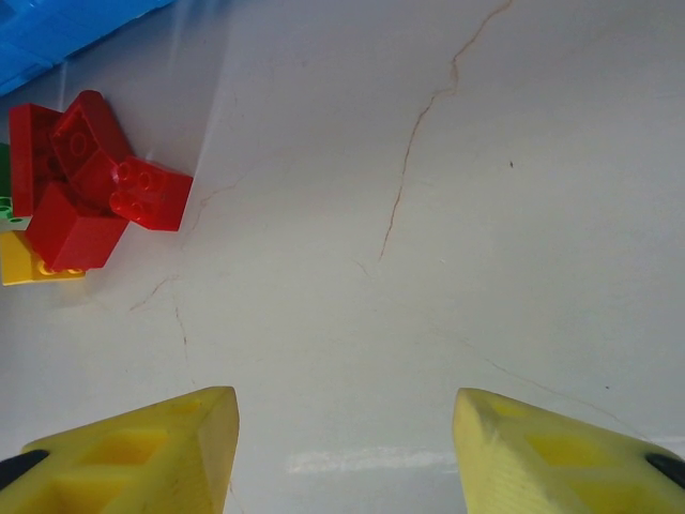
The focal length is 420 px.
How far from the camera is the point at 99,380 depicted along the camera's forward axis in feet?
0.853

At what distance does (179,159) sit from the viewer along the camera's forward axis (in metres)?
0.231

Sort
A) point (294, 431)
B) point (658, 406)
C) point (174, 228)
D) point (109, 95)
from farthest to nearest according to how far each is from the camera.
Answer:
point (109, 95)
point (174, 228)
point (294, 431)
point (658, 406)

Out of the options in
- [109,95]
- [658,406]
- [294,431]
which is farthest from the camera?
[109,95]

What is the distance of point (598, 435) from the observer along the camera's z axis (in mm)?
70

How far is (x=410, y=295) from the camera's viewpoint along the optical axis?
0.180 metres

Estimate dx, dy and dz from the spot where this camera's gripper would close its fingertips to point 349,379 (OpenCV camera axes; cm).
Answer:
(0.3, 2.2, 9.8)

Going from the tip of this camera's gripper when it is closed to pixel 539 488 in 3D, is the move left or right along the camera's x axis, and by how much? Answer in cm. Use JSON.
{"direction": "right", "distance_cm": 2.6}

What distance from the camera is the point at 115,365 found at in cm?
25.4

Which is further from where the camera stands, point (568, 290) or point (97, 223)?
point (97, 223)

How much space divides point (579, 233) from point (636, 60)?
0.063 meters

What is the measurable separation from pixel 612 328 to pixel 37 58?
0.307 metres

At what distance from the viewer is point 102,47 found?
254 mm

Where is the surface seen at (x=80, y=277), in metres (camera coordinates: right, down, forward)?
(-0.164, 0.013, 0.263)

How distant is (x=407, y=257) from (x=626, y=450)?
0.395ft

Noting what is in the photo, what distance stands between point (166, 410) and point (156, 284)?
0.177 m

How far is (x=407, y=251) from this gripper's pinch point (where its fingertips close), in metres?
0.098

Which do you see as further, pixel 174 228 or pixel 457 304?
pixel 174 228

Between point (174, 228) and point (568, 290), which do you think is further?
point (174, 228)

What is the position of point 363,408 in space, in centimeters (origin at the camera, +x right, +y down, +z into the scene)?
(1.0, 6.8, 18.9)

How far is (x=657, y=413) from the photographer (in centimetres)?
14.5

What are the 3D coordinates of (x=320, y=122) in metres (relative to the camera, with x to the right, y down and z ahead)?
(-0.009, -0.063, 0.196)

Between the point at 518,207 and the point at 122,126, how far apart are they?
0.224 metres

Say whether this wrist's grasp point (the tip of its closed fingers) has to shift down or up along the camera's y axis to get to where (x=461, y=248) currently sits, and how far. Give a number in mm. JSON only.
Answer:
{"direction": "up", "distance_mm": 37}

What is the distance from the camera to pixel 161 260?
9.33 inches

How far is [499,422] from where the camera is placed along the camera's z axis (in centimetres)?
7.4

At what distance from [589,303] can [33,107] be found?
29.8 centimetres
